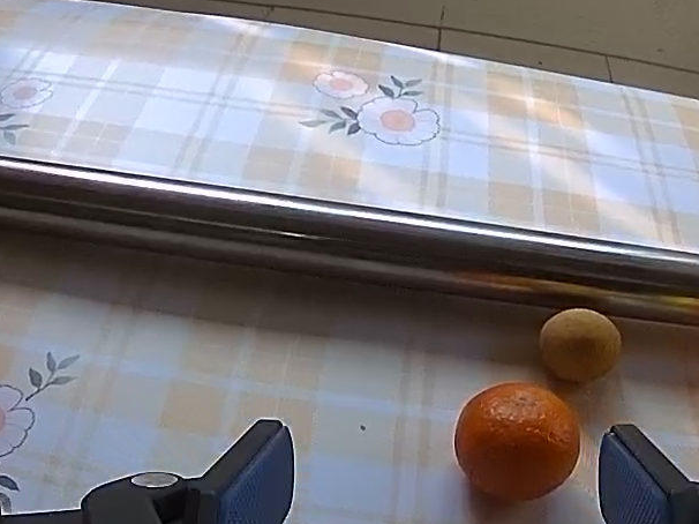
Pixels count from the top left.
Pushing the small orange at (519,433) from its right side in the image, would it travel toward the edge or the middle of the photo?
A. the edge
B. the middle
B
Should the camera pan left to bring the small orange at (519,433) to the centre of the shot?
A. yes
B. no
B
